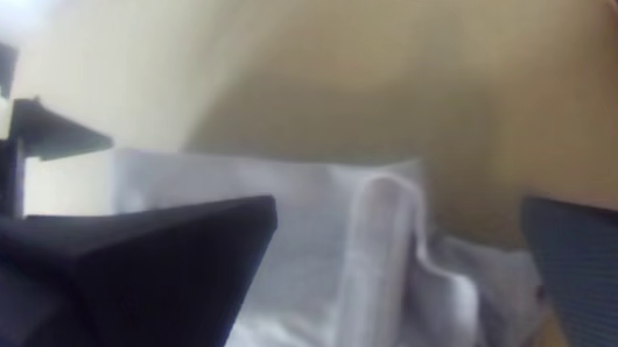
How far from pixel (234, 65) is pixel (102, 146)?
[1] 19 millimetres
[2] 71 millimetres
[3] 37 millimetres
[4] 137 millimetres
[4]

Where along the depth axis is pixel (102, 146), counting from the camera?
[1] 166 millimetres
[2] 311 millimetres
[2]

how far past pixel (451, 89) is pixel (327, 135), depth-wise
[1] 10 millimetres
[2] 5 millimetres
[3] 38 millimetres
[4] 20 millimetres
[3]

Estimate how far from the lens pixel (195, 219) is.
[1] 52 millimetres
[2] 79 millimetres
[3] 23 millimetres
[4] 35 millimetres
[2]

